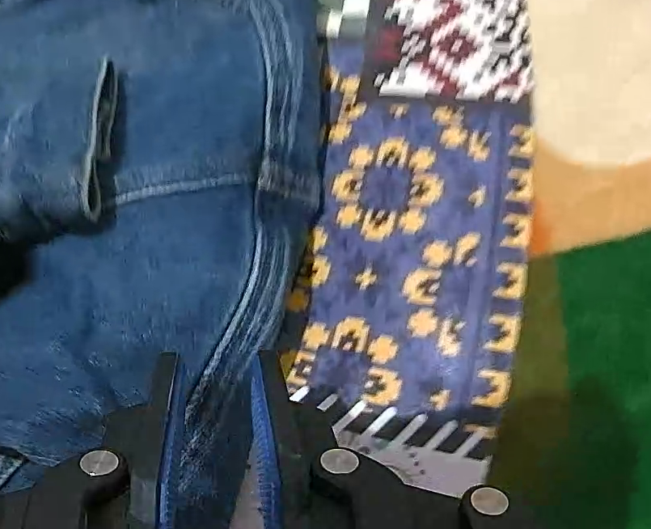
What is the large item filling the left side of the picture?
It is a blue denim garment with visible stitched seams.
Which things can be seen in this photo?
A blue denim garment, colourful patterned fabric beneath it, and the black jaws of a gripper are in view.
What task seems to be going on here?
The gripper seems to be handling a piece of clothing, perhaps to fold or move it.
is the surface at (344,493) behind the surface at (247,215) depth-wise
No
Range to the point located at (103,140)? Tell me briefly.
Estimated at 0.178 m.
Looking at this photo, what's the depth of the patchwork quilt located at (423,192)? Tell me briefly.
Maybe 0.185 m.
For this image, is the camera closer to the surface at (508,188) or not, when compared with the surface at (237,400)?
No
